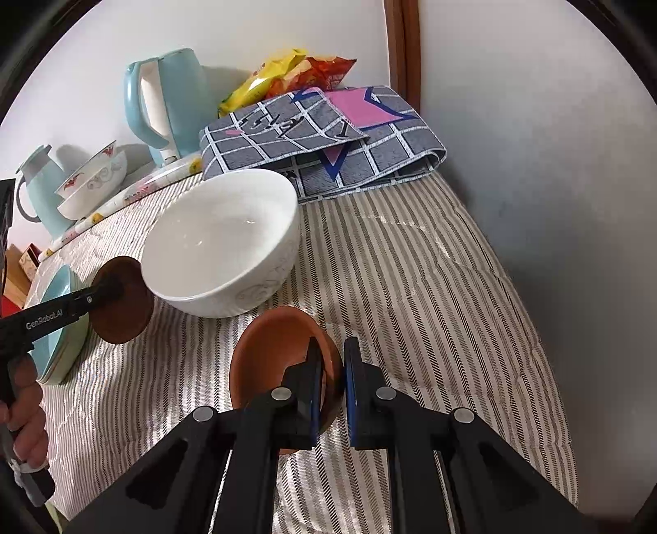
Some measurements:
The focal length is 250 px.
The range from the camera to pixel (x=460, y=384) is one hundred thirty-five millimetres.
The range from the camera to pixel (x=309, y=378) is eighty-six millimetres.
The range from the camera to pixel (x=494, y=268) is one hundred eighty millimetres.
The range from the camera to pixel (x=281, y=186) is one hundred seventy millimetres.
The range from the camera to pixel (x=195, y=330) is one hundred seventy-three millimetres.
The range from the camera to pixel (x=248, y=255) is one hundred ninety millimetres.
Pixel (x=380, y=492) lies at roughly one hundred three millimetres from the camera.
The segment joining pixel (x=248, y=255) and pixel (x=195, y=330) has a length of seventy-three millimetres.
